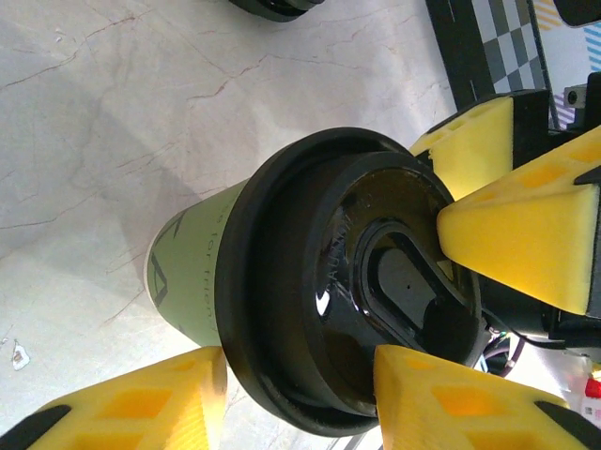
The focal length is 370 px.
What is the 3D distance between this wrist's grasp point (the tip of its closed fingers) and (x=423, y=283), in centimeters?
4.9

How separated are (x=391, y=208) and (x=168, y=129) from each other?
5.12 inches

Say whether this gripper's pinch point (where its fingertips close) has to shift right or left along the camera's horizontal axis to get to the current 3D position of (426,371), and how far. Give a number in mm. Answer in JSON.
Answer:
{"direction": "right", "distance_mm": 26}

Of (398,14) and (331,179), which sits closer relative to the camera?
(331,179)

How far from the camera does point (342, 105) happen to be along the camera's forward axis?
0.898 ft

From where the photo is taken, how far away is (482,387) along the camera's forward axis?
0.069 metres

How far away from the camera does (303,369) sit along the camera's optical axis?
0.083m

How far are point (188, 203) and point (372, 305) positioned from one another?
124 mm

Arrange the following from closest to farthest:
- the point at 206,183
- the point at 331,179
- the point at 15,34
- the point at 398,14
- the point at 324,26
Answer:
the point at 331,179 → the point at 15,34 → the point at 206,183 → the point at 324,26 → the point at 398,14

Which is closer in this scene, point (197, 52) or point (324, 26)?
point (197, 52)

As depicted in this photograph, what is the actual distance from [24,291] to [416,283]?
149 mm

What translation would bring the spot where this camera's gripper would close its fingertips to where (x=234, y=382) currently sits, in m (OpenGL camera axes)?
(-0.034, -0.051, -0.110)

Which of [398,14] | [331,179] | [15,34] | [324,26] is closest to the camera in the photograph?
[331,179]

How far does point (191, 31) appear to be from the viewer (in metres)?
0.199

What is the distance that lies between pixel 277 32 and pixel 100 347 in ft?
0.686

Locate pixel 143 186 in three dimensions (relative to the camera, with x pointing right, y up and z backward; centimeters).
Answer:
(-7.3, 1.9, -17.8)

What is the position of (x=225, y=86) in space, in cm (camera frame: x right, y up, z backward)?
(-4.0, 8.0, -21.1)

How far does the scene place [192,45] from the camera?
0.199 meters

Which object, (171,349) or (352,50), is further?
(352,50)

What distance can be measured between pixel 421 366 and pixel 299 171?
0.183 feet

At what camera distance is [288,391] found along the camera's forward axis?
8.9 cm

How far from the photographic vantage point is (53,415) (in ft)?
0.200

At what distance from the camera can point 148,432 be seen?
56mm

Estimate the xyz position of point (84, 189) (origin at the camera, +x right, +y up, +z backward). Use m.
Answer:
(-0.093, 0.016, -0.162)

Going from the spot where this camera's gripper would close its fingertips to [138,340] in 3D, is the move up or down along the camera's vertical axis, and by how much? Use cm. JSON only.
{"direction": "down", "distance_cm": 1.9}

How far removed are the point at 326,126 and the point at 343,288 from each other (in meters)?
0.189

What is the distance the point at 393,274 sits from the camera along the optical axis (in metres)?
0.108
